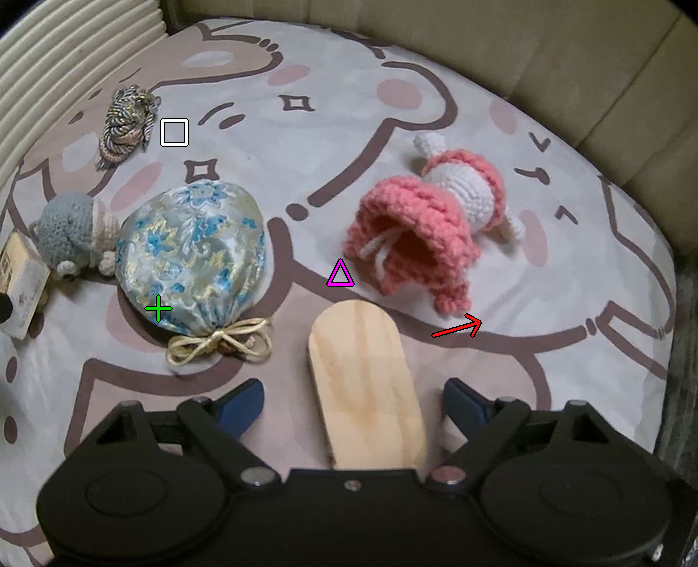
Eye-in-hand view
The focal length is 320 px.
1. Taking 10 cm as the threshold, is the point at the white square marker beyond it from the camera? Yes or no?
Yes.
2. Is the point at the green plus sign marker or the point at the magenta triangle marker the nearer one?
The point at the green plus sign marker.
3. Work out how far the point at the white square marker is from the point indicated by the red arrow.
About 27.2 cm.
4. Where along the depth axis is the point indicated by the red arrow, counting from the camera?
About 17.5 cm.
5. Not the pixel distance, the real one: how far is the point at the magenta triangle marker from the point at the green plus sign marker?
About 9.8 cm.
